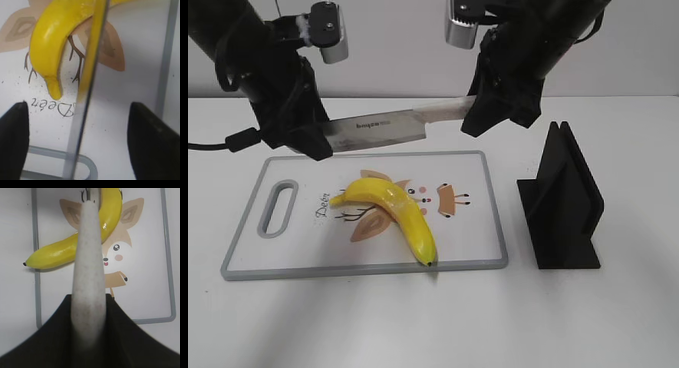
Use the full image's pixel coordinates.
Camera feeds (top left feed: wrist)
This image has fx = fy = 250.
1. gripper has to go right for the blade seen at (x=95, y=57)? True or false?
true
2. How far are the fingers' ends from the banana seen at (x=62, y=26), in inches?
approx 4.9 inches
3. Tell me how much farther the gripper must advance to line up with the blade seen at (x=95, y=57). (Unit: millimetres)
Roughly 140 millimetres ahead of the tips.
